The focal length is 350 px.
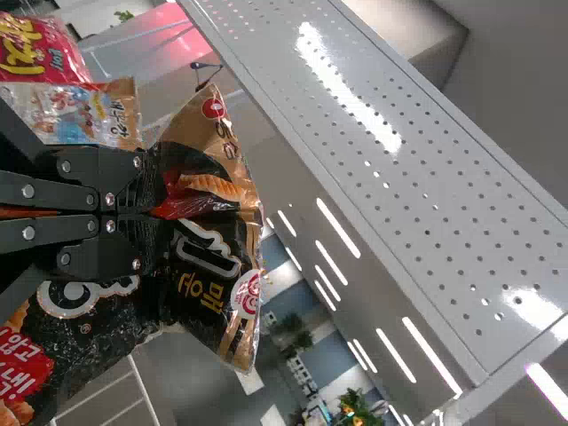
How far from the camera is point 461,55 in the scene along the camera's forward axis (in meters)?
1.839

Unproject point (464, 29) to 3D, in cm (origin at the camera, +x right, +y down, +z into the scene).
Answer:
(88.7, -91.3, 173.9)

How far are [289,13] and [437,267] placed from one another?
0.390 meters

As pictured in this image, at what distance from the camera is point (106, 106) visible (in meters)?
0.383

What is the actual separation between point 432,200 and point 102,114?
14.21 inches

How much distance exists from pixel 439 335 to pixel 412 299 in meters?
0.037

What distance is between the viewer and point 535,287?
12.76 inches

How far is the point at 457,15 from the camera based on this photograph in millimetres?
1736

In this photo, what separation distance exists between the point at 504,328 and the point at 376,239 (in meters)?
0.134

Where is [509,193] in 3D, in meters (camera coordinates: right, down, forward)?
(0.230, -0.018, 0.359)

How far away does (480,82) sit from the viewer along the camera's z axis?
1.827m

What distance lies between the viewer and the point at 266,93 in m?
0.426

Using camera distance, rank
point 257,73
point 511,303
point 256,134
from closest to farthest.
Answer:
1. point 511,303
2. point 257,73
3. point 256,134

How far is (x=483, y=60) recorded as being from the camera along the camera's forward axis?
5.706 feet

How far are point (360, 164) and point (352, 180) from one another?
2.2cm

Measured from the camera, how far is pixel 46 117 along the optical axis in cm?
35.0

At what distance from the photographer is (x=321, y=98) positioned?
42.1 centimetres

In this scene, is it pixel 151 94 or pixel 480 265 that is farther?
pixel 151 94

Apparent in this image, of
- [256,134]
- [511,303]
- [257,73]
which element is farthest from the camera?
[256,134]

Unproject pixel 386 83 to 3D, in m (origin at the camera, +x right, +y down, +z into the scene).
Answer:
(0.120, -0.156, 0.426)

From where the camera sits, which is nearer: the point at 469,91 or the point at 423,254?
the point at 423,254

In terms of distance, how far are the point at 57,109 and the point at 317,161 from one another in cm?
27.6

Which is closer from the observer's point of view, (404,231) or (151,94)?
(404,231)
